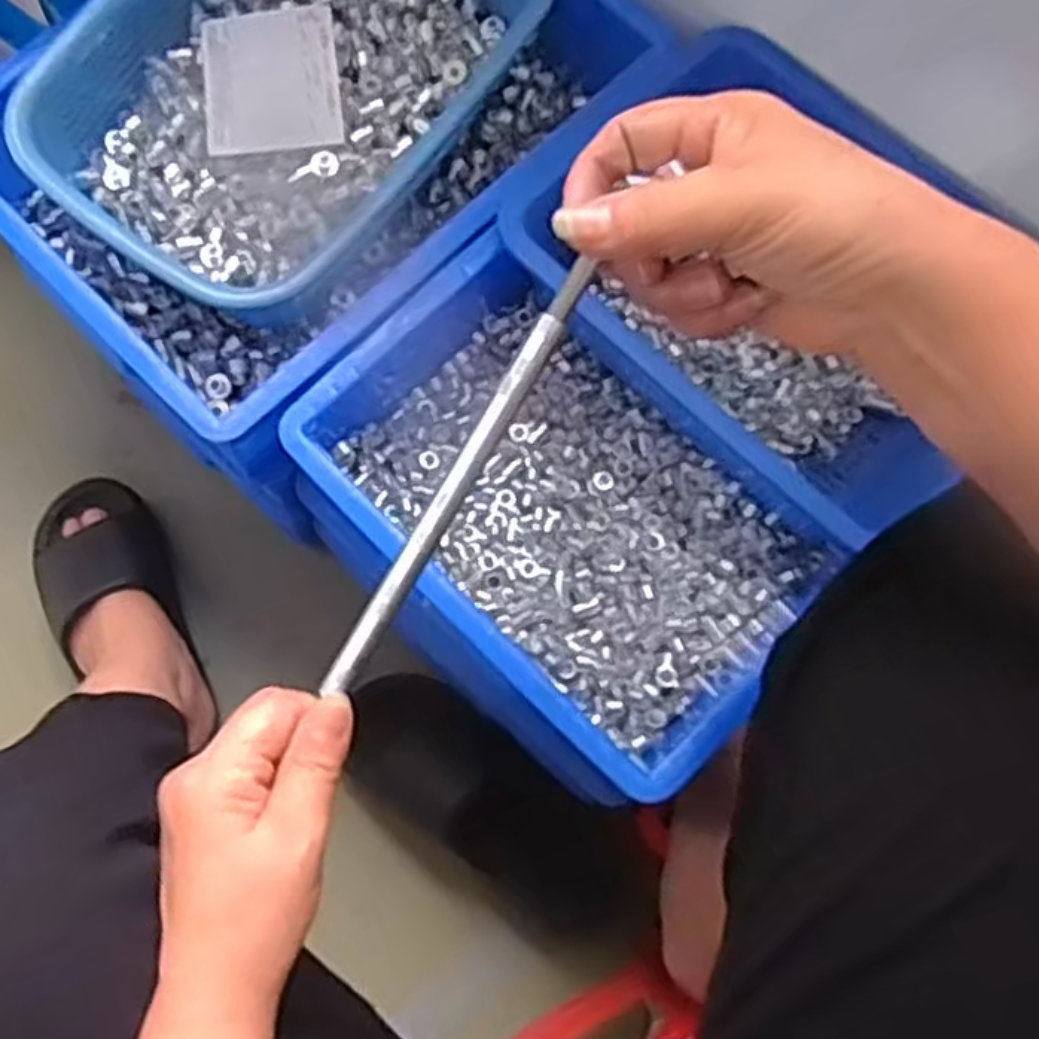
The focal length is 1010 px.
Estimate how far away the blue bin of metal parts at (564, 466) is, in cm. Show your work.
Edge pixels: (350, 353), (753, 703)
Physical size ≈ 34.0 cm
Size in pixels = √((753 − 350)² + (703 − 353)²) = 534 px
Distance = focal length × physical size / size in pixels = 1010 × 34.0 / 534 = 64.3 cm
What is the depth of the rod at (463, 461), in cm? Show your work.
Edge pixels: (591, 259), (328, 696)
Physical size ≈ 18.9 cm
Size in pixels = √((591 − 328)² + (696 − 259)²) = 510 px
Distance = focal length × physical size / size in pixels = 1010 × 18.9 / 510 = 37.4 cm
